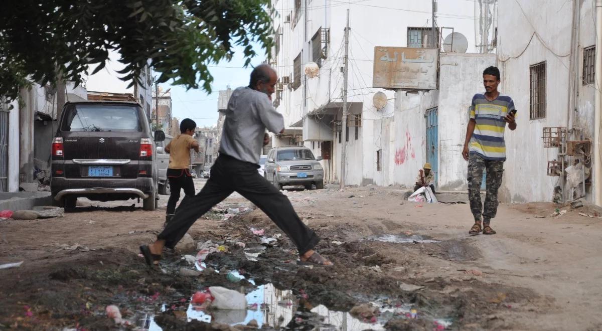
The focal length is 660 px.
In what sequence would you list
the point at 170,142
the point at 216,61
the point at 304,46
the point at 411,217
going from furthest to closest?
1. the point at 304,46
2. the point at 411,217
3. the point at 170,142
4. the point at 216,61

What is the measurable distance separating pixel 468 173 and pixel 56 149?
7199 millimetres

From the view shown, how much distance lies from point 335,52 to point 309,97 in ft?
18.5

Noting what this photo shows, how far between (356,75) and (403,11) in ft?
11.4

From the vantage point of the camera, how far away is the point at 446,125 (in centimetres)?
1934

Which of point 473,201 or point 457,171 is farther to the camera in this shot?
point 457,171

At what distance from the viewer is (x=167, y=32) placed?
4605mm

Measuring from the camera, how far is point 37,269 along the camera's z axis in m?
5.29

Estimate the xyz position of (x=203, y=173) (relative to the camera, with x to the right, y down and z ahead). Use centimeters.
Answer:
(-947, 81, 6481)

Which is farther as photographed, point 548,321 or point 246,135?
point 246,135

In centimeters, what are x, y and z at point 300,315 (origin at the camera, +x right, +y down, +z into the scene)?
(0, 97, 430)

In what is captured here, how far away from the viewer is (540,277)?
544cm

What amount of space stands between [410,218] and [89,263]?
723 cm

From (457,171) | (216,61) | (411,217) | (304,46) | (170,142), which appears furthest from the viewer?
(304,46)

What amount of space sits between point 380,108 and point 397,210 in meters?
14.9

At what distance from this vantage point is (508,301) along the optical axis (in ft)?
14.9

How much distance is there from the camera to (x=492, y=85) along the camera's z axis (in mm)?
7695

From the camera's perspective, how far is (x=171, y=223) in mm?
5285

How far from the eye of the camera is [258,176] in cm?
523

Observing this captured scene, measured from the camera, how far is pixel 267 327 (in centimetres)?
395

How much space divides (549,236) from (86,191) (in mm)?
7633

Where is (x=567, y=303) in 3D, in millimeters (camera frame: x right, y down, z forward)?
(1774, 921, 4430)

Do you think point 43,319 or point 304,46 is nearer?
point 43,319
